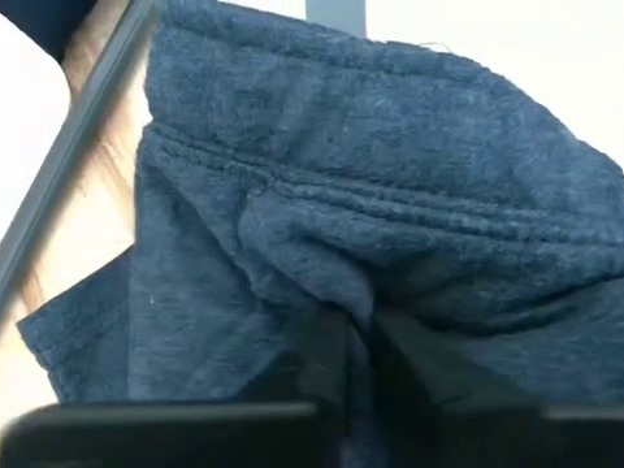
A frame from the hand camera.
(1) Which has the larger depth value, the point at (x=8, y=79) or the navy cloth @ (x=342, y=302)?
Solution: the point at (x=8, y=79)
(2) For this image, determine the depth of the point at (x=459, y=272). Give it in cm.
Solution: 10.3 cm
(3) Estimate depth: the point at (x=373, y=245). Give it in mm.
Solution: 102 mm
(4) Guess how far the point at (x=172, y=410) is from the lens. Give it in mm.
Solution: 35 mm
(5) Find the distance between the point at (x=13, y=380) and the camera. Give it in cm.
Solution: 15.4 cm
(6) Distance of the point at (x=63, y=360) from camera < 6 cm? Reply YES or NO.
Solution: NO
